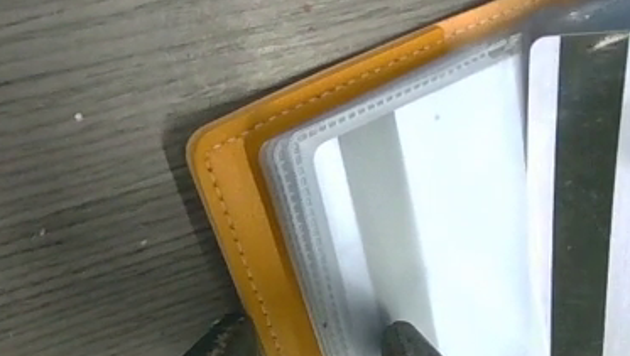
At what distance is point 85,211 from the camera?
0.13 m

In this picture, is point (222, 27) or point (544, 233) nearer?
point (222, 27)

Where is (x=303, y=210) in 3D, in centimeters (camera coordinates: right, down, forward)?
(-0.2, 0.6, 13.6)

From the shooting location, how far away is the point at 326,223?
0.452ft

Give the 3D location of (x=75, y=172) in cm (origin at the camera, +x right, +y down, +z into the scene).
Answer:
(-4.1, -0.1, 12.6)

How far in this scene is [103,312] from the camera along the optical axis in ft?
0.44

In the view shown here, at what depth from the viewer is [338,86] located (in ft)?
0.46

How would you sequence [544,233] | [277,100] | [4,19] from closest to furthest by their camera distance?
[4,19] < [277,100] < [544,233]

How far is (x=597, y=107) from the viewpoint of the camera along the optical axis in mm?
150

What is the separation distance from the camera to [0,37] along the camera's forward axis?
0.382 feet

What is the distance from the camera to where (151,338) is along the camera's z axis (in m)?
0.14

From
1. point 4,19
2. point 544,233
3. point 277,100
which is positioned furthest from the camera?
point 544,233

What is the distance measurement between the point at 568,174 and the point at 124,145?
0.303 ft

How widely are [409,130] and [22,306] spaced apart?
7.8 cm

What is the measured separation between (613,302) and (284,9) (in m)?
0.10

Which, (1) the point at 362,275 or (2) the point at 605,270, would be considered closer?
(1) the point at 362,275

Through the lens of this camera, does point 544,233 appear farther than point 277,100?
Yes

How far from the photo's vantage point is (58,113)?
4.84 inches

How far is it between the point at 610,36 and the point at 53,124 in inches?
4.13

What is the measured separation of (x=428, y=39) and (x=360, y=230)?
1.58 inches

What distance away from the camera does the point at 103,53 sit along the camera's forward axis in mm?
124

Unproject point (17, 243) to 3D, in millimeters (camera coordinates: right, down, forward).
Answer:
(-51, 11, 125)

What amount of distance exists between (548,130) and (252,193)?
0.06 metres
